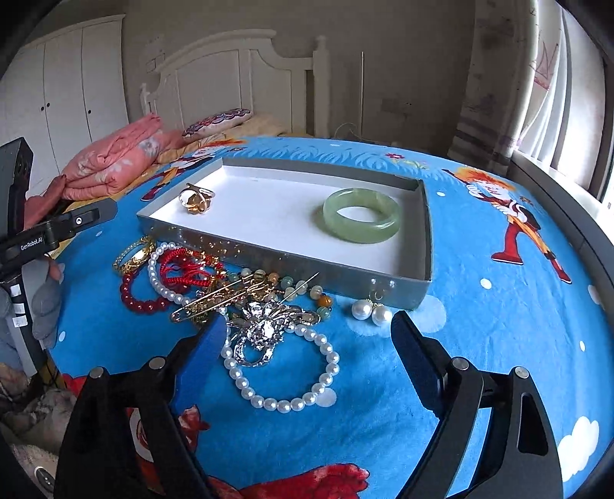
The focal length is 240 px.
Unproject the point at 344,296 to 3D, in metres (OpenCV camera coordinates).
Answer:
(0.026, 0.030, 0.167)

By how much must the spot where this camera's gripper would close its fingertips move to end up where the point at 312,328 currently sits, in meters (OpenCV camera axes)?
(0.002, 0.012, 0.020)

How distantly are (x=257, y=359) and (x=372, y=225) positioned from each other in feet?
0.454

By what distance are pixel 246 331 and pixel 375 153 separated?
15.97 inches

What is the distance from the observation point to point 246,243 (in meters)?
0.167

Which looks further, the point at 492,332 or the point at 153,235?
the point at 153,235

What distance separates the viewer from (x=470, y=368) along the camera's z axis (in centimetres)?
6.2

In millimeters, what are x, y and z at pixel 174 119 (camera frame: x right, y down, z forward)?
(-979, -979, 1324)

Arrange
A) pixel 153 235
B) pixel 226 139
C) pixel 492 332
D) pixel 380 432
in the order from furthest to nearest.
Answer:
pixel 226 139, pixel 153 235, pixel 492 332, pixel 380 432

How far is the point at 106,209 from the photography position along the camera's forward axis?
0.138m

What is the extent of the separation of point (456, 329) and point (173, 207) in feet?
1.056

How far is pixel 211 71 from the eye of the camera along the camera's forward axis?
102.0 centimetres

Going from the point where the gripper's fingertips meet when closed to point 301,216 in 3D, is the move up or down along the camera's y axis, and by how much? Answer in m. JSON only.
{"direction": "up", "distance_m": 0.075}

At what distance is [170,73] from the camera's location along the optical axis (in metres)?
1.074

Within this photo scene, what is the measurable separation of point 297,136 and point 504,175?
3.035 ft

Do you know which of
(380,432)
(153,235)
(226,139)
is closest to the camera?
(380,432)

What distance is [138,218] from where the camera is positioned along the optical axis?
0.692 ft

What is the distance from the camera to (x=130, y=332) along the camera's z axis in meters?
0.139

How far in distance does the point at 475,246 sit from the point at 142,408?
0.926 ft

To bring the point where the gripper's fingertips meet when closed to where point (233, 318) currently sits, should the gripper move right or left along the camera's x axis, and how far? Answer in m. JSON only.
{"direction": "left", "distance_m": 0.051}

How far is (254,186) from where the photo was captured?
0.301 metres

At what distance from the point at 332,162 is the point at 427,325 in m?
0.307

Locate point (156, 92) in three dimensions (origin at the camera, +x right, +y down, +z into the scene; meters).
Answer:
(-1.162, -1.229, 1.206)

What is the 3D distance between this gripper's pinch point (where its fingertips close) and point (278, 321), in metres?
0.025

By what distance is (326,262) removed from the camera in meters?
0.151

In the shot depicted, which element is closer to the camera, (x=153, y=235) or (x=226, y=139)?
(x=153, y=235)

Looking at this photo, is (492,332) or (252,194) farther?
(252,194)
